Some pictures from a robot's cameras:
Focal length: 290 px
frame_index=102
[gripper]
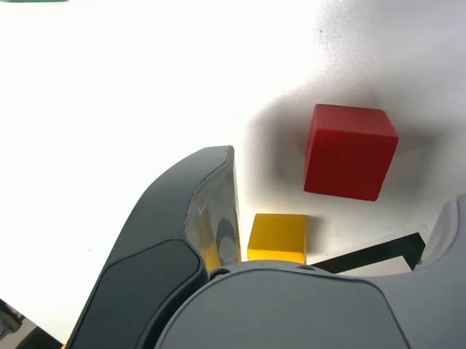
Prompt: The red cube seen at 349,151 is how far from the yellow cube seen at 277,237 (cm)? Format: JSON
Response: {"estimate_cm": 9}

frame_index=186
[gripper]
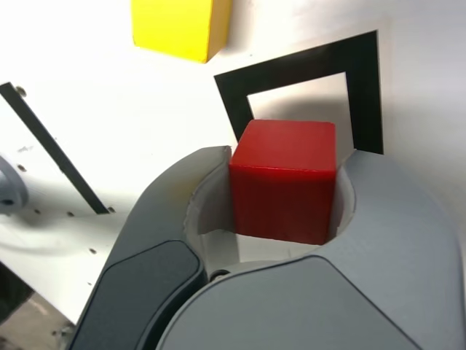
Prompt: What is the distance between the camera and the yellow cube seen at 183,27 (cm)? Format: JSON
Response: {"estimate_cm": 13}

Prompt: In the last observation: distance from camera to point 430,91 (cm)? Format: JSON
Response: {"estimate_cm": 16}

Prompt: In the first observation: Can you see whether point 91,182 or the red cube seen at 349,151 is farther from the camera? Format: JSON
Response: {"estimate": "point 91,182"}

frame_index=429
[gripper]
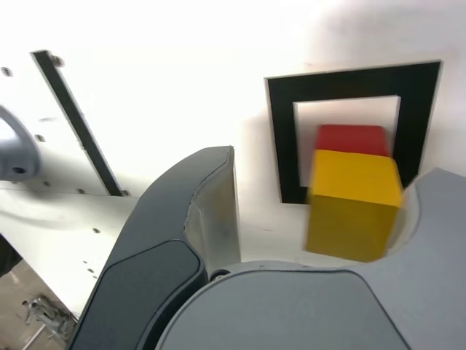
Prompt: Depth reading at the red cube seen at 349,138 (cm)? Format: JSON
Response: {"estimate_cm": 17}

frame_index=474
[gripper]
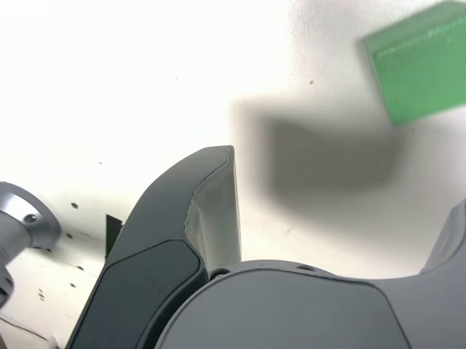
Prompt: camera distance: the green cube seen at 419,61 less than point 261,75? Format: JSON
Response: {"estimate": true}

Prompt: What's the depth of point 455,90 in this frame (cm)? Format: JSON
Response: {"estimate_cm": 13}

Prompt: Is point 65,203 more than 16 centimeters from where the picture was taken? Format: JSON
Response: {"estimate": true}

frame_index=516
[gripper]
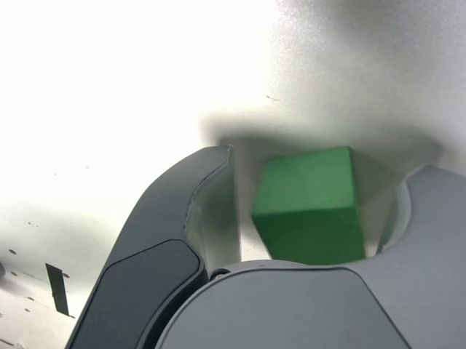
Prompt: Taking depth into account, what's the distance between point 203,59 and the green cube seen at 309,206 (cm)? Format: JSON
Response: {"estimate_cm": 8}

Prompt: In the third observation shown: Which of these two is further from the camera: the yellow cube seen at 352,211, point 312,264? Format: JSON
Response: {"estimate": "point 312,264"}

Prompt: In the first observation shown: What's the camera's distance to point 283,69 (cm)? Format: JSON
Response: {"estimate_cm": 17}

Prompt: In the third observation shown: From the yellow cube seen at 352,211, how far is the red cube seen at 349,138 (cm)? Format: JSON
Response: {"estimate_cm": 6}

